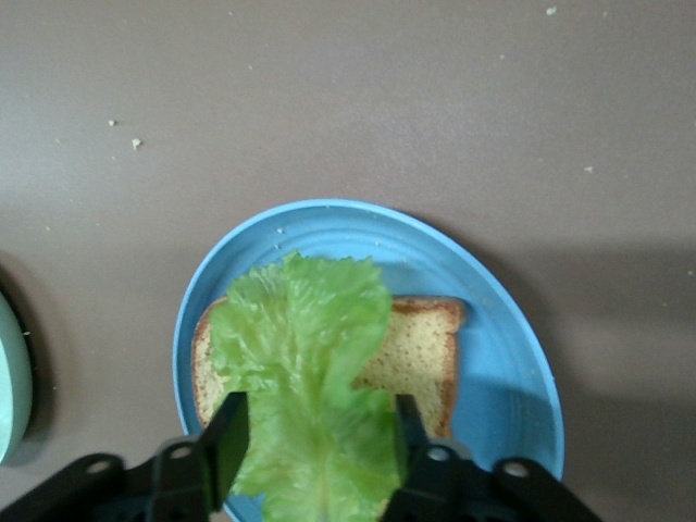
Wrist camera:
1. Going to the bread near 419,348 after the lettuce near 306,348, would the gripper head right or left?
right
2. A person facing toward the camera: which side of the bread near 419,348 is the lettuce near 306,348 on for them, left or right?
right
